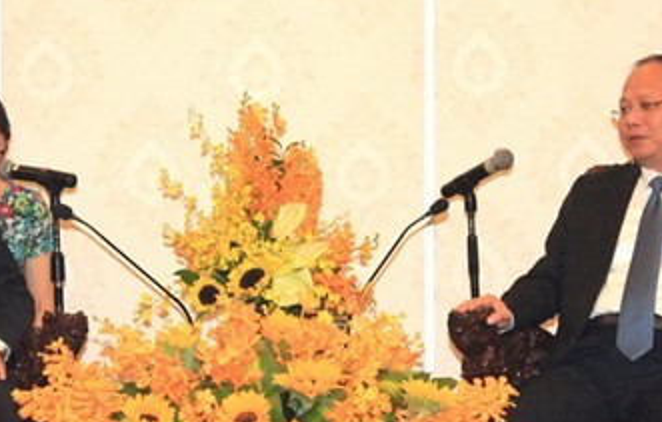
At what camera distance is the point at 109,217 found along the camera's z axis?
5854 mm

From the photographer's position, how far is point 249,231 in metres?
4.28

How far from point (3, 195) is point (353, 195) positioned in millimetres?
1110

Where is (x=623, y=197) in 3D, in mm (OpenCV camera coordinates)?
(789, -37, 5150)

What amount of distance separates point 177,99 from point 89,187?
0.38m

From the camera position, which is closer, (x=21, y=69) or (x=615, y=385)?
(x=615, y=385)

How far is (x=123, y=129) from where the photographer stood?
5841 millimetres

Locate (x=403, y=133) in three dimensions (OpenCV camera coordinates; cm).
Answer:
(22, -24, 587)

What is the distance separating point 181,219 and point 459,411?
238 cm

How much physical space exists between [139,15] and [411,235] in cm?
108

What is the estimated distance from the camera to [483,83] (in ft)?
19.3

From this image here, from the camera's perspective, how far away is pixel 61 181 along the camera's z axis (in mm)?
4688

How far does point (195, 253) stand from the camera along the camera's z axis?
447 centimetres

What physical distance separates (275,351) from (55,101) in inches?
92.7

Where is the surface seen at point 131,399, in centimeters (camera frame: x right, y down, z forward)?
(-38, 36, 358)

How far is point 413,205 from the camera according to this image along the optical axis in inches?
232

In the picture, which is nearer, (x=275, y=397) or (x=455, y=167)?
(x=275, y=397)

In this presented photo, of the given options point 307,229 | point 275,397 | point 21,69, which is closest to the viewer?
point 275,397

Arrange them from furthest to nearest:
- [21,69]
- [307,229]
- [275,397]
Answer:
[21,69] → [307,229] → [275,397]

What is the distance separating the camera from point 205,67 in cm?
585

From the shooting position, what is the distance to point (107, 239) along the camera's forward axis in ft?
18.6

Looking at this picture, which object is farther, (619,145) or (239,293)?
(619,145)

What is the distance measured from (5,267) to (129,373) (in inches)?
60.2
